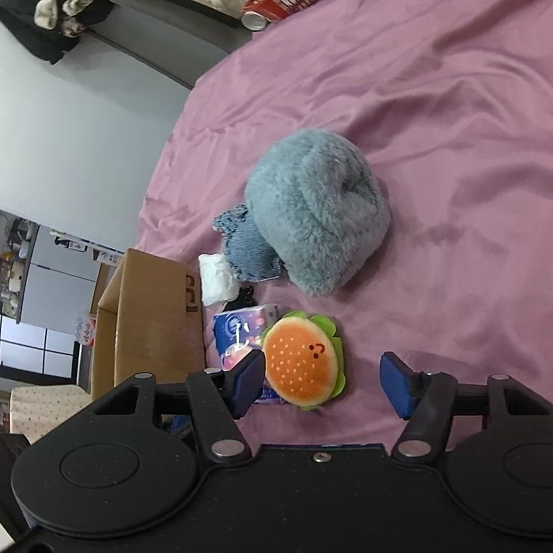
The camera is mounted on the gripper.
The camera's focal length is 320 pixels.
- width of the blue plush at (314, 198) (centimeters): 7.6
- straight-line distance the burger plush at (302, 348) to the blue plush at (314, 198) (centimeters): 8.7
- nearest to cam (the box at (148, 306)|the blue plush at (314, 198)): blue plush
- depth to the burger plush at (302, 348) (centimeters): 18.4
